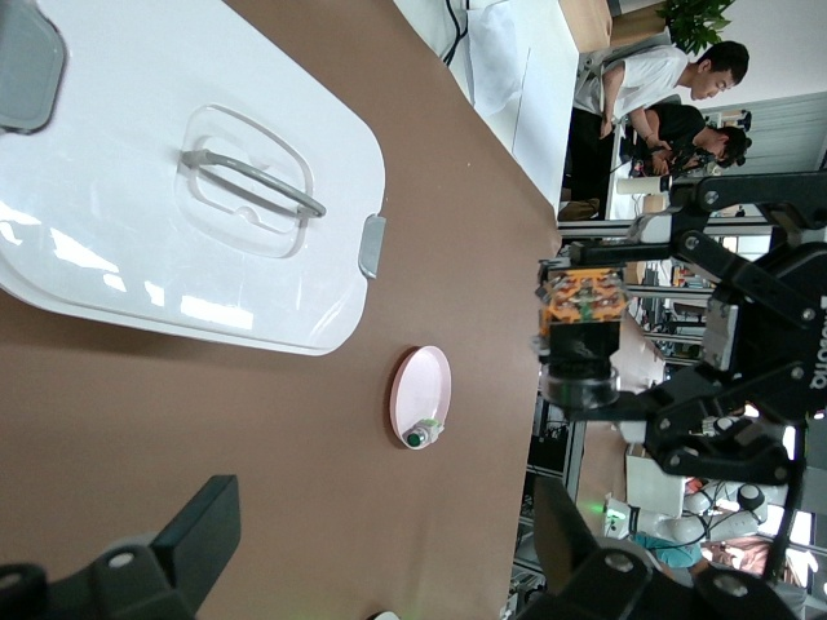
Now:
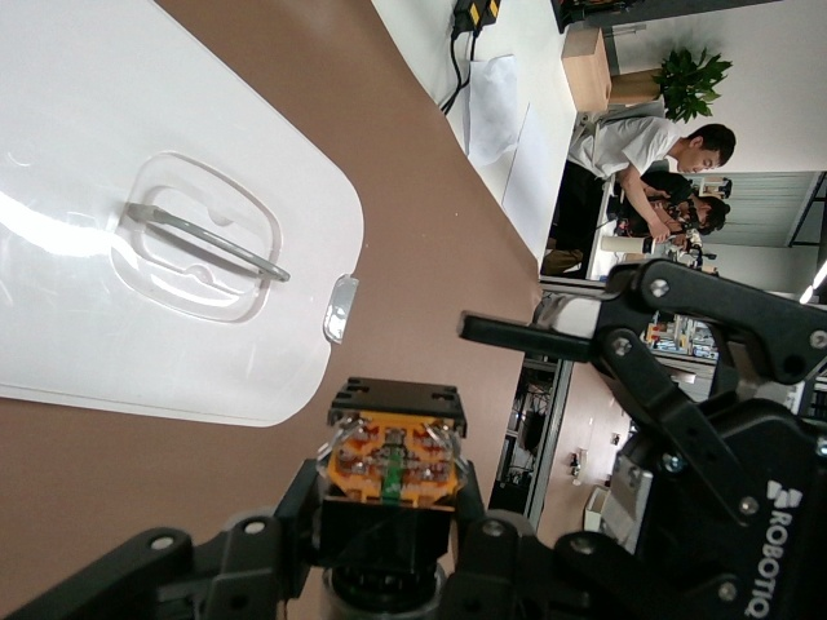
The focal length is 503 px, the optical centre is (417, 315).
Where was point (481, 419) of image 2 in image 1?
[513, 365]
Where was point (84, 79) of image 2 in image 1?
[136, 42]
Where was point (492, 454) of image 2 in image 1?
[528, 399]
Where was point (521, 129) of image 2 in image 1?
[524, 75]
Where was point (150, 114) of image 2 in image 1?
[191, 70]
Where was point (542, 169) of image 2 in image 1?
[549, 115]
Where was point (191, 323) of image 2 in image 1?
[246, 258]
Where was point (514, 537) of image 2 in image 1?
on the gripper
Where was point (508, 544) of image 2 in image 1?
on the gripper
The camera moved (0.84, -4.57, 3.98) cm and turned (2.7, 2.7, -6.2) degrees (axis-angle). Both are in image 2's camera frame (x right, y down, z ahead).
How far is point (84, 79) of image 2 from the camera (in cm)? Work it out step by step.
Same point in image 1: (136, 42)
Lens distortion: small
With the camera's turn undone = (136, 42) rotated by (-2.7, -2.7, 6.2) degrees = (142, 36)
Disparity in x = 142 - 84 = 58 px
Pixels from centre = 142 - 417 = -275 px
Depth = (focal length · move right - pixels from centre · move ahead) / disparity = (503 · 0.84 - (-275) · 3.98) / 58 = (422.52 - (-1094.5)) / 58 = 1517.02 / 58 = 26.2 cm
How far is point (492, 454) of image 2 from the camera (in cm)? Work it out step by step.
Same point in image 1: (528, 399)
Lens distortion: small
With the camera's turn undone = (528, 399) rotated by (-2.7, -2.7, 6.2) degrees = (493, 433)
Disparity in y = 433 - 454 = -21 px
Pixels from centre = 433 - 315 = 118 px
Depth = (focal length · move down - pixels from centre · move ahead) / disparity = (503 · (-4.57) - 118 · 3.98) / (-21) = (-2298.71 - 469.64) / (-21) = -2768.35 / (-21) = 131.8 cm
